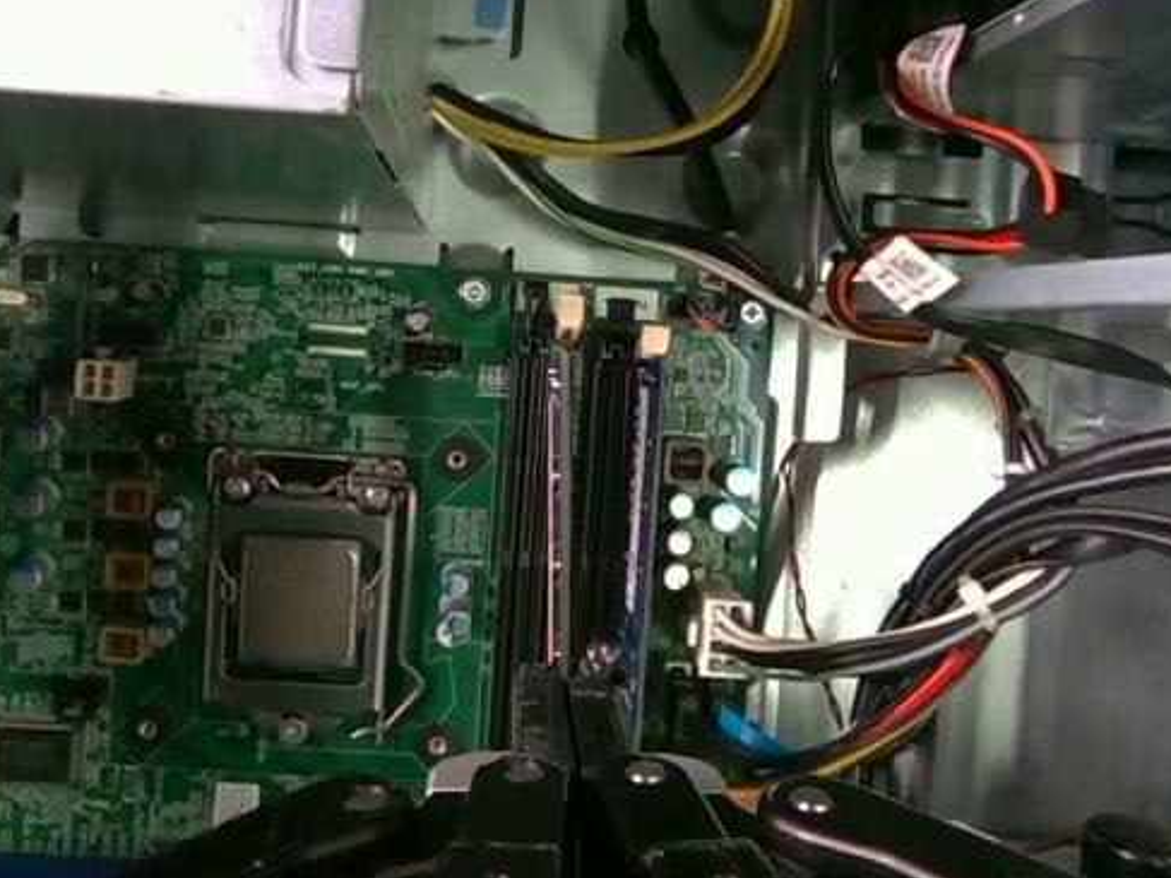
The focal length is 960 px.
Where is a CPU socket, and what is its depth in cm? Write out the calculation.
Location: (308, 597)
Edges: (310, 725), (318, 458)
Size in the image = sqrt((318 - 310)**2 + (725 - 458)**2) = 267 px
True size ~ 6.9 cm
Depth = focal length * true size / size in the image = 960 * 6.9 / 267 = 24.8 cm
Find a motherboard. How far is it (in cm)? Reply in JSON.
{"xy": [224, 530], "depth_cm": 24.1}
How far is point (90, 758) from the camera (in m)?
0.245
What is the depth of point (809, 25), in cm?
25.8
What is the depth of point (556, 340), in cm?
24.4
